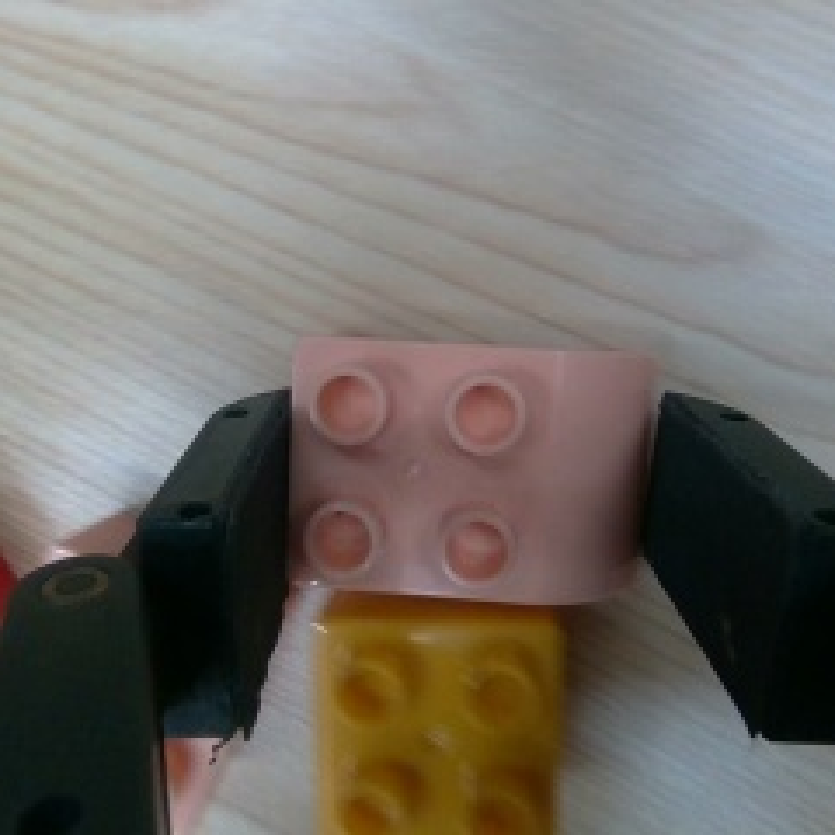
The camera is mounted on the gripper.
(1) I'm curious, is the pink brick located at column 467, row 471 narrower than 6 centimetres? Answer yes or no.
Solution: yes
(2) Camera directions only: what left/right, up/down and forward/back move takes the yellow brick located at column 440, row 732 to the pink brick located at column 467, row 471?
Solution: right by 0.3 centimetres; up by 2.9 centimetres; forward by 0.3 centimetres
